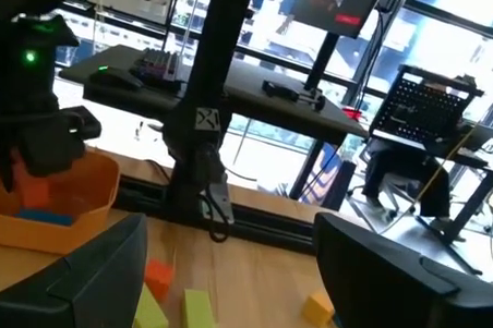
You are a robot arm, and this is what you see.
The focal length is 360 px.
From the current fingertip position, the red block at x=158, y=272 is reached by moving 6.1 centimeters to the left, 19.7 centimeters down and 23.7 centimeters forward.
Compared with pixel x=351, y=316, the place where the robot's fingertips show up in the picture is higher.
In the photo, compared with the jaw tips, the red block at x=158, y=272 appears lower.
